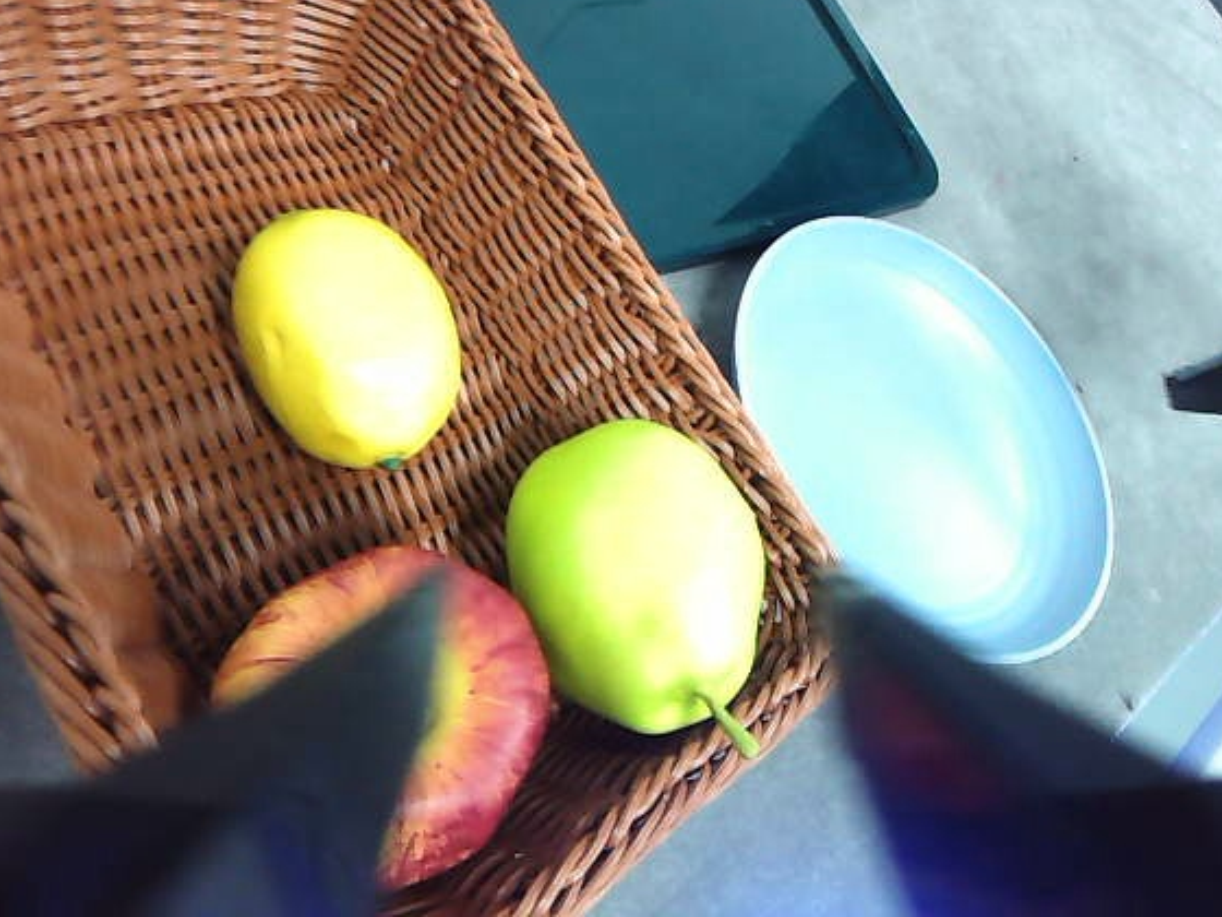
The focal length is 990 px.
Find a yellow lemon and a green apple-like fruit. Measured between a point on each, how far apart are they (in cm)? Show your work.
Yellow lemon: at (350, 335), depth ~ 25.6 cm
Green apple-like fruit: at (633, 568), depth ~ 24.8 cm
Offset in the image plane ~ 9.4 cm
Depth offset = 25.6 - 24.8 = 0.8 cm
Total distance = sqrt(offset in the image plane**2 + depth offset**2) = sqrt(9.4**2 + 0.8**2) = 9.4 cm
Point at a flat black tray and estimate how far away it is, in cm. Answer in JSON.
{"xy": [686, 86], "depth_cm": 46.2}
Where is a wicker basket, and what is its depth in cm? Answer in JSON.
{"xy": [138, 25], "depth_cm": 30.2}
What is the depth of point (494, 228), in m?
0.334
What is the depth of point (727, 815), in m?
0.318
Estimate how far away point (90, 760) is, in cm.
19.1
